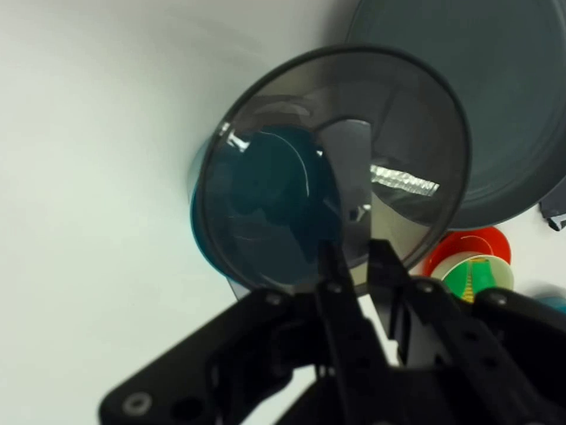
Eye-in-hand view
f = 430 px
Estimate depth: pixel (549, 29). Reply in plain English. Its depth is about 14.9 in.
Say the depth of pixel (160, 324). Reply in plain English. Around 15.1 in.
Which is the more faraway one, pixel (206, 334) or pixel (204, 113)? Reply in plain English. Pixel (204, 113) is farther.
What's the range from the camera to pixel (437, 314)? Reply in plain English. It's 4.3 in away.
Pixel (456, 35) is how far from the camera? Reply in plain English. Pixel (456, 35) sits about 14.5 in away.
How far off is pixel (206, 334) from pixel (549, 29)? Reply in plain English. About 16.3 in, straight-line.
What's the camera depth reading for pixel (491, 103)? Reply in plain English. Depth: 15.4 in.
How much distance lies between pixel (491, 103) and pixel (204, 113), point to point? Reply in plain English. The distance is about 10.0 in.
